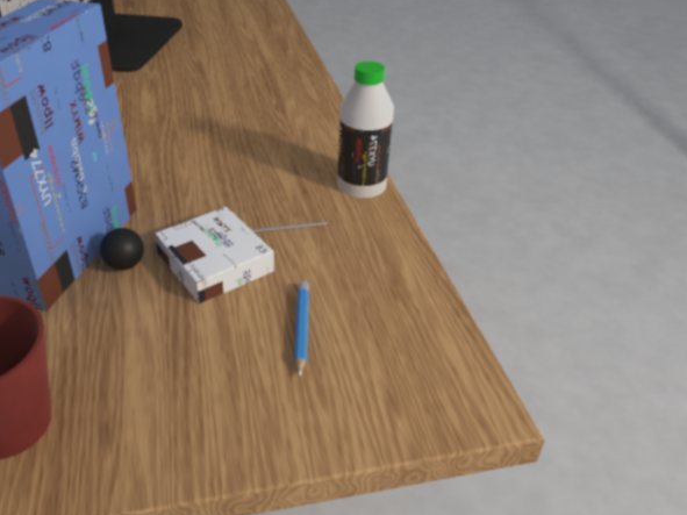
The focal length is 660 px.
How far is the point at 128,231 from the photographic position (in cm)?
59.0

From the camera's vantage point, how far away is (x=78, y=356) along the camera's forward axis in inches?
20.55

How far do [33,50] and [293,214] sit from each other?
30.0 cm

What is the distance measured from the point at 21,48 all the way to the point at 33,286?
197 mm

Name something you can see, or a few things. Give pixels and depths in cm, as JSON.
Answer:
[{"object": "box", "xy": [214, 254], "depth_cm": 59.1}, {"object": "bottle", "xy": [365, 133], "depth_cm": 66.7}]

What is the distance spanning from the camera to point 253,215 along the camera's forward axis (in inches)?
26.89

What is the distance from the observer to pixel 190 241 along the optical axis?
1.981 ft

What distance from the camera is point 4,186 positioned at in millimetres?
478

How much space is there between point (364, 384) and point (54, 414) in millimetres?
234

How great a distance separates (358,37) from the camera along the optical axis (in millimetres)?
2828

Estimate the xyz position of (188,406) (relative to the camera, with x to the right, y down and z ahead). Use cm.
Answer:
(-11.6, 11.1, 49.0)

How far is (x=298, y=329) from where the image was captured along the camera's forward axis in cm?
54.7

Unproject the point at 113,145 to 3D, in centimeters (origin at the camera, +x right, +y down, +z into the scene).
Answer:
(-21.9, -10.6, 61.1)

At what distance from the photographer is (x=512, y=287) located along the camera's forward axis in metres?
1.59
